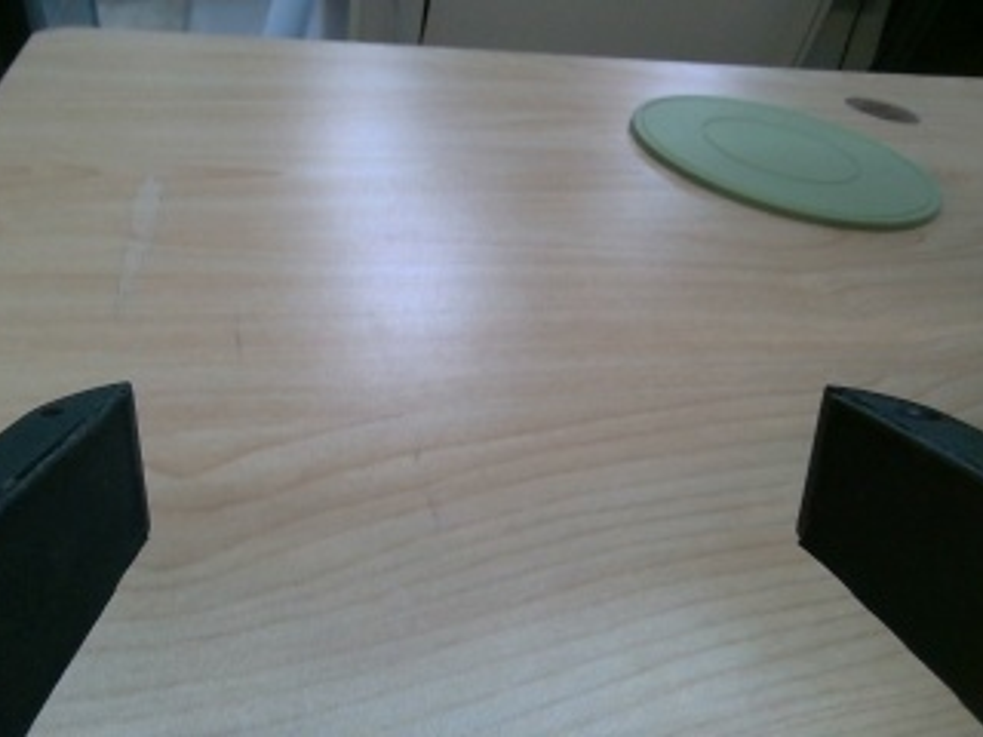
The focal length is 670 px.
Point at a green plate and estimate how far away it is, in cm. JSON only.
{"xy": [763, 152], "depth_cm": 35.6}
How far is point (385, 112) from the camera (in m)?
0.34
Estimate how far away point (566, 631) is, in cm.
14.0
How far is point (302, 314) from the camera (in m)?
0.21
